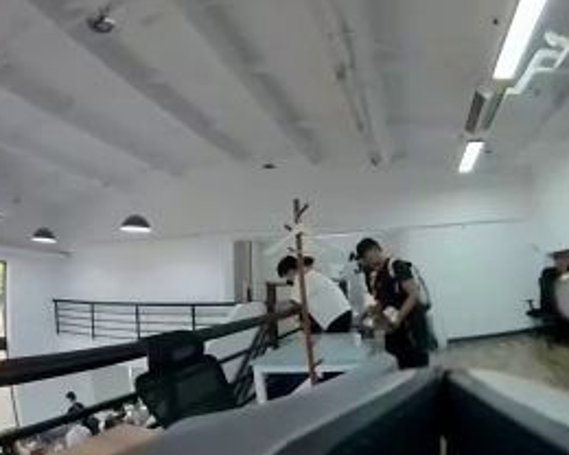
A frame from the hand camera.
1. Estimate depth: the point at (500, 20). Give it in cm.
212
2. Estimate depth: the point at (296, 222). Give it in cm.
186
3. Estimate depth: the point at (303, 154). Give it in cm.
566
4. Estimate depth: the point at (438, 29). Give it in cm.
247
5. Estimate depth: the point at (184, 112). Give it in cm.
487
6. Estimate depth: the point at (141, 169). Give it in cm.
655
